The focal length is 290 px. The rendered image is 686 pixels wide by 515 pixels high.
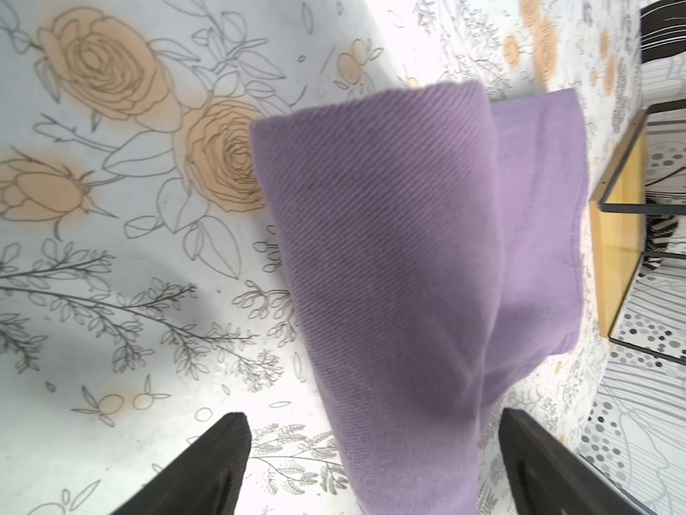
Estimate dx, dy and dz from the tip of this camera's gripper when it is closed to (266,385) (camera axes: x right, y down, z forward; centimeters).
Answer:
(-4.3, 0.5, 4.3)

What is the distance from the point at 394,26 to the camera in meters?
0.142

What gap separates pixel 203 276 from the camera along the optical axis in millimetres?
115

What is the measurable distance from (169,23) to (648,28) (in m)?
0.564

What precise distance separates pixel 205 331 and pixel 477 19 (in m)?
0.223

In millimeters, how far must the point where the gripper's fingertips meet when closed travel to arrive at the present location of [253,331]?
61

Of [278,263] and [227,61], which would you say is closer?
[227,61]

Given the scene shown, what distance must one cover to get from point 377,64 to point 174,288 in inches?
5.09

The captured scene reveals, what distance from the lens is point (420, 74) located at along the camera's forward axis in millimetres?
156

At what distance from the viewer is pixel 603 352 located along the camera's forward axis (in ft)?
1.742

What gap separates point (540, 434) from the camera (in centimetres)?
7.4

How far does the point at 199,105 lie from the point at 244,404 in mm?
114

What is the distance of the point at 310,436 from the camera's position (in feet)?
0.517

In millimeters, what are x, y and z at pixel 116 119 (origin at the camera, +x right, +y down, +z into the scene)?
(-69, -40, 94)

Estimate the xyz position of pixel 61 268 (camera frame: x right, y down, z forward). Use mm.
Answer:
(-84, 3, 94)

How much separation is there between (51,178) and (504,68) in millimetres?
250

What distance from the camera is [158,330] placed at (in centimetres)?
11.0

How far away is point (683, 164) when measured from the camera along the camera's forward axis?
44.9 cm

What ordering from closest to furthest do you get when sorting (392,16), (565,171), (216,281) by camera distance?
1. (216,281)
2. (392,16)
3. (565,171)

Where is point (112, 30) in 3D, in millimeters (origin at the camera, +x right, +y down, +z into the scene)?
(-67, -62, 90)

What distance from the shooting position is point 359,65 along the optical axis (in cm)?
13.5

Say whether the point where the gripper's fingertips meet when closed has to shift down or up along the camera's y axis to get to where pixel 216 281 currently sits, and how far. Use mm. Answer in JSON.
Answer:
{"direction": "up", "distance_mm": 41}

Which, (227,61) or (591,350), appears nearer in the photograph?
(227,61)

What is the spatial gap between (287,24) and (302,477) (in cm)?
20.3

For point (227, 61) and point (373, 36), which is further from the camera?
point (373, 36)

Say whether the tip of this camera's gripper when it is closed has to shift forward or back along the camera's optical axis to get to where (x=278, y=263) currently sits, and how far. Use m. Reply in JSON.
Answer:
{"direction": "forward", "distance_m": 0.036}

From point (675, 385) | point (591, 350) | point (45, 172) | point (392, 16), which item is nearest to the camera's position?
point (45, 172)
